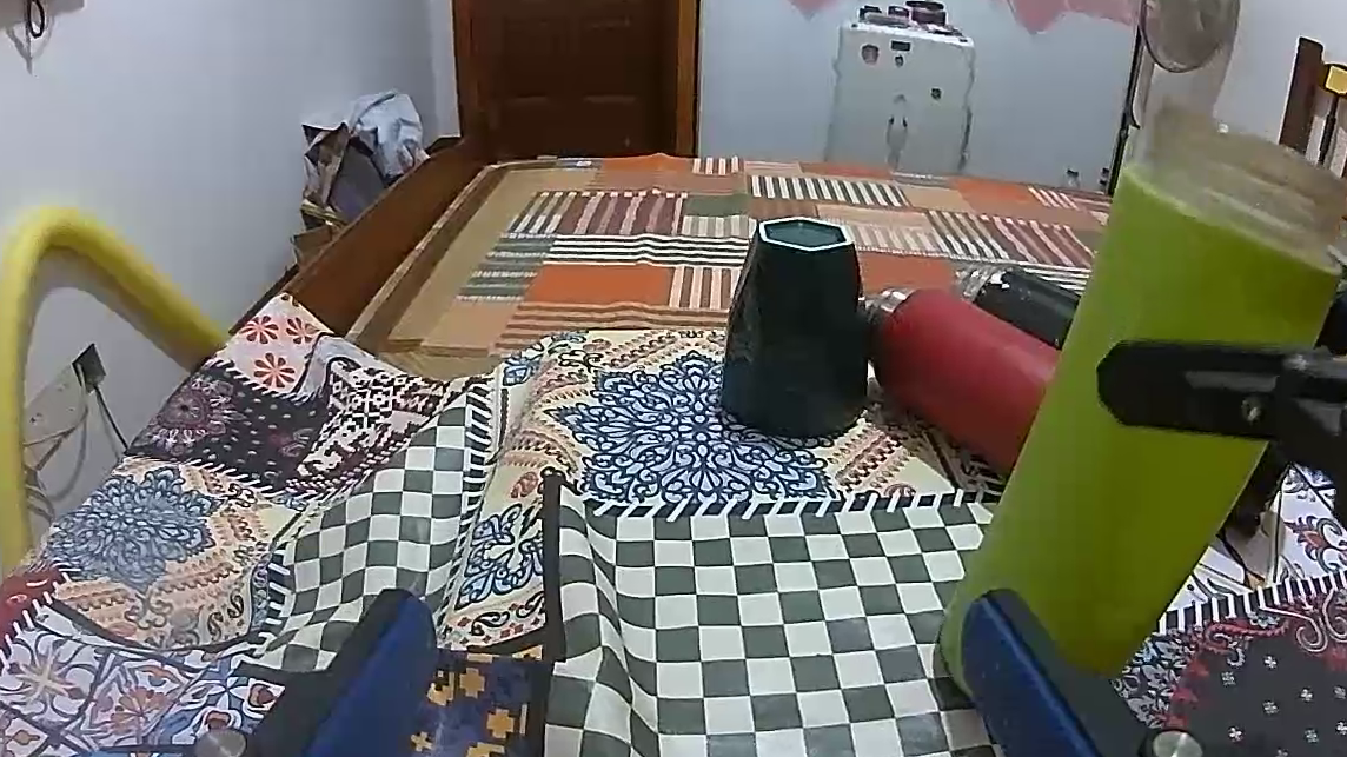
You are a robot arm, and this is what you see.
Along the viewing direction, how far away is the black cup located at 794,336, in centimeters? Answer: That's 31.9 cm.
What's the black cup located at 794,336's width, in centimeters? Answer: Around 6.4 cm, I'd say.
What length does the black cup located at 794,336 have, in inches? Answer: Maybe 4.0 in.
